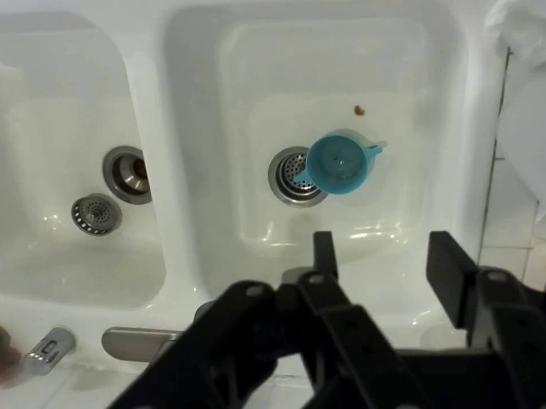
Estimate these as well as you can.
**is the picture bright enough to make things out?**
yes, it's lit well enough to see things clearly, with a few shiny reflections on the white surface.

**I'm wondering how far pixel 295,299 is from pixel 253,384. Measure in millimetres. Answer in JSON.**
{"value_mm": 26}

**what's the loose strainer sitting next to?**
it's next to the open drain hole in the left basin.

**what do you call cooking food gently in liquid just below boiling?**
simmering

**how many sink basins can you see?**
two

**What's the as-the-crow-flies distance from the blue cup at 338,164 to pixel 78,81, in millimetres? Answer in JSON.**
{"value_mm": 461}

